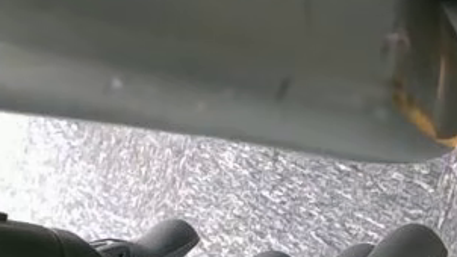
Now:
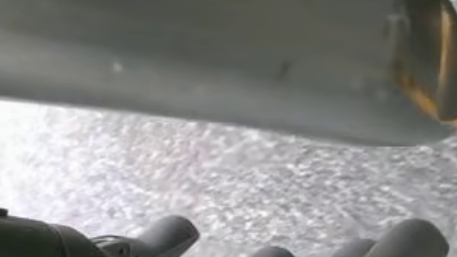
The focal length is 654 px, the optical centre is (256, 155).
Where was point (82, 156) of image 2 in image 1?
[58, 183]
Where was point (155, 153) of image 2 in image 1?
[131, 180]
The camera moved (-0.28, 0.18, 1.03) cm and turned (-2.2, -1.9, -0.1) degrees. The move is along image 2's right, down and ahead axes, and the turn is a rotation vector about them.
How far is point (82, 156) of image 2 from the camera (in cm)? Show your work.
In image 1: (58, 183)
Lens distortion: small
With the camera's turn undone = (58, 183) rotated by (2.2, 1.9, 0.1) degrees = (82, 157)
Shift in y = 157 - 156 = 1 px, too small to triangulate
Estimated depth ≈ 107.4 cm
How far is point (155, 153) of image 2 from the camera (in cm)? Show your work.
In image 1: (131, 180)
Lens distortion: small
With the camera's turn undone = (131, 180) rotated by (2.2, 1.9, 0.1) degrees = (153, 155)
Shift in x = 153 - 155 = -2 px, too small to triangulate
Estimated depth ≈ 94.2 cm
